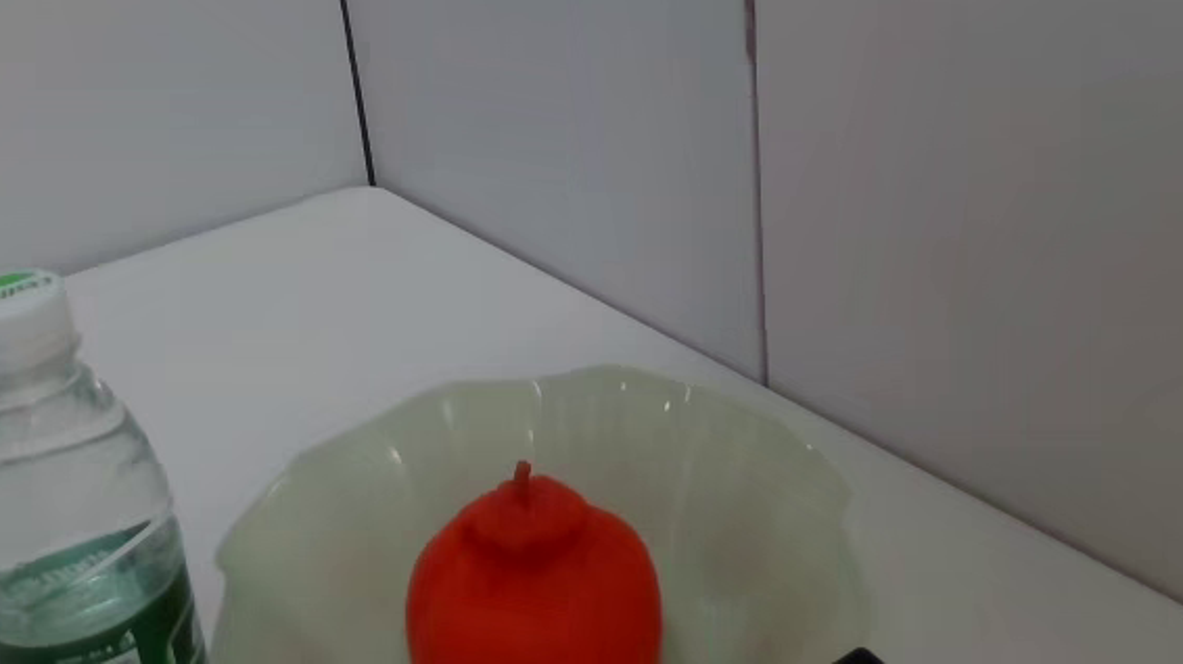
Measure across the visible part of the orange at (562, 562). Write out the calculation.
Real span ≈ 7.7 cm
Edge pixels: (416, 562), (651, 562)
Span in pixels = 651 − 416 = 235 px
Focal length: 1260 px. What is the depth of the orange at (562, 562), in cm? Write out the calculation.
Distance from the camera = focal length × real span / span in pixels = 1260 × 7.7 / 235 = 41.3 cm
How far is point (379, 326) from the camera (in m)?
0.693
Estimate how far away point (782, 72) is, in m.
0.532
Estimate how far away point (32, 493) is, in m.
0.351
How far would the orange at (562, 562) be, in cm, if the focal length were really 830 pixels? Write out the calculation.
Distance from the camera = focal length × real span / span in pixels = 830 × 7.7 / 235 = 27.2 cm
